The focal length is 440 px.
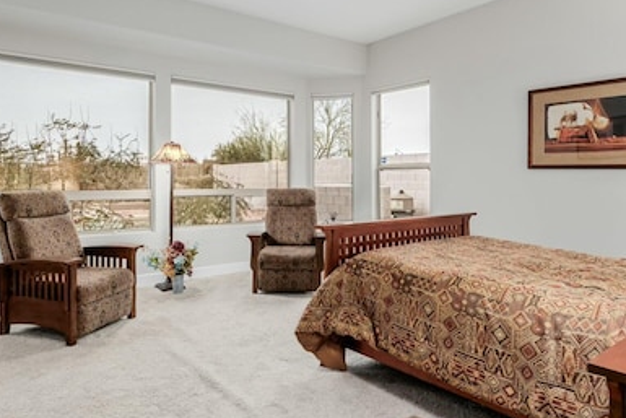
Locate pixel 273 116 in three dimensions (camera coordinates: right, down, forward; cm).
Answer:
(-54, -123, 572)

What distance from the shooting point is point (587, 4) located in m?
3.72

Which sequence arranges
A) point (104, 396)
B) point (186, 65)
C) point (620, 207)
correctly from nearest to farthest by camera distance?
point (104, 396)
point (620, 207)
point (186, 65)

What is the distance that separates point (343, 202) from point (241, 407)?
12.6 feet

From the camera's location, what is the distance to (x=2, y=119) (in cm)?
378

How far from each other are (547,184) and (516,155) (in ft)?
1.26

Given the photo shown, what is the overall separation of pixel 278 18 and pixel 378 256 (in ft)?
10.4

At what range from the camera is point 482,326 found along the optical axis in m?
2.00

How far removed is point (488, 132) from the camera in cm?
447

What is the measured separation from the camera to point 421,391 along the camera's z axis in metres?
2.51

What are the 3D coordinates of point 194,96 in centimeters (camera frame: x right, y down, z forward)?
(-141, -133, 500)

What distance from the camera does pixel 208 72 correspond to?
4.96 m

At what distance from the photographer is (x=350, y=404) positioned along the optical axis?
2.33 metres

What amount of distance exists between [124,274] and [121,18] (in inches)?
87.0

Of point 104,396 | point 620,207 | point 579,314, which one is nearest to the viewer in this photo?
point 579,314

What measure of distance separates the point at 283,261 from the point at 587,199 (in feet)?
8.71

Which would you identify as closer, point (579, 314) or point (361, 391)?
point (579, 314)

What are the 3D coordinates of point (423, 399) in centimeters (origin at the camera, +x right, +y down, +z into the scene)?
(56, 98, 242)

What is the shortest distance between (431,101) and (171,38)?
2.84 m

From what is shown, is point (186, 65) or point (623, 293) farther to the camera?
point (186, 65)

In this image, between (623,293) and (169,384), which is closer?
(623,293)

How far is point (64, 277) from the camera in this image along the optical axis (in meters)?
3.02

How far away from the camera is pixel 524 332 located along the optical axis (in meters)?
1.87
